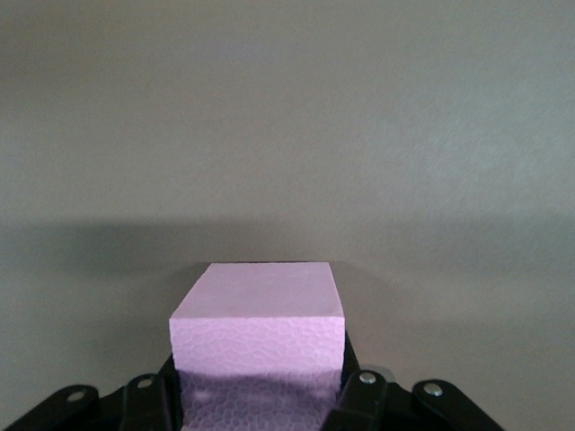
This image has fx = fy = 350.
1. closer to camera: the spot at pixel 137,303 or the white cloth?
Not in frame.
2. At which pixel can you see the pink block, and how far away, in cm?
257,315, 11.9 cm
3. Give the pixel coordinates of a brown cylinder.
Not in this picture.
